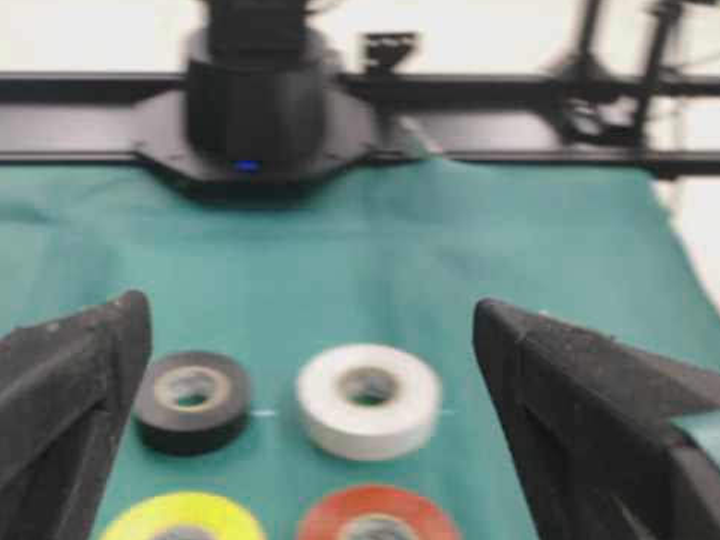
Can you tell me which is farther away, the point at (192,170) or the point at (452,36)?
the point at (452,36)
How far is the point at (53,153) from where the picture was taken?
78.8 cm
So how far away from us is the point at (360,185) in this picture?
78.3 cm
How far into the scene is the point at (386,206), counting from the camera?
76.0 cm
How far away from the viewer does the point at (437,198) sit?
76.9 cm
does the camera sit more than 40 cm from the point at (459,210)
yes
